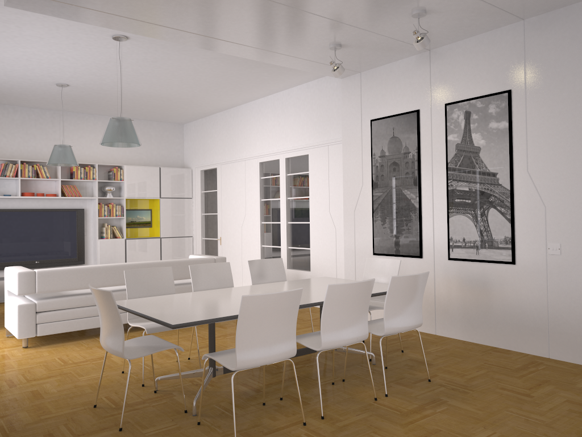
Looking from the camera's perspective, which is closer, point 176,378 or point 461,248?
point 176,378

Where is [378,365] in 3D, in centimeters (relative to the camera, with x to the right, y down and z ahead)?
(82, 147, 469)

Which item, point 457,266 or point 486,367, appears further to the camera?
point 457,266

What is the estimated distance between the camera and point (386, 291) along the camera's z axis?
14.7 ft

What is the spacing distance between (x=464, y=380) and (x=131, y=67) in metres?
5.71

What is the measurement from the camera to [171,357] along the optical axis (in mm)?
5076

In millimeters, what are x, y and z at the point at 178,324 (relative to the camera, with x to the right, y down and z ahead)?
(-724, 745, 3235)

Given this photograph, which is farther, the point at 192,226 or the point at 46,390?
the point at 192,226

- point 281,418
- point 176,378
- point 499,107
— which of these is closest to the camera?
point 281,418

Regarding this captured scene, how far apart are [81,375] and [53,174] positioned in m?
5.99

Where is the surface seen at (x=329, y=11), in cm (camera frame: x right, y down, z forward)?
(37, -185, 475)

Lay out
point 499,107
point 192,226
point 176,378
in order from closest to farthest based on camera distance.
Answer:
point 176,378 < point 499,107 < point 192,226

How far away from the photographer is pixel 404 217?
6.19m

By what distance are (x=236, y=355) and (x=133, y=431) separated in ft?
3.03

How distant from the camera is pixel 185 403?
11.9 feet

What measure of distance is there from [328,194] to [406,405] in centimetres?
420

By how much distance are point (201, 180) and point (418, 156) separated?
227 inches

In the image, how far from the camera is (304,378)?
4.37 m

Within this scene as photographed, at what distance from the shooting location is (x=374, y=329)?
4.12 metres

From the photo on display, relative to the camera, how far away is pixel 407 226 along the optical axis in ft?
20.2

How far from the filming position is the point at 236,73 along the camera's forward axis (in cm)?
734

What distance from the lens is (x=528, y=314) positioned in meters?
5.00

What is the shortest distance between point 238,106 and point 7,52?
13.4 feet
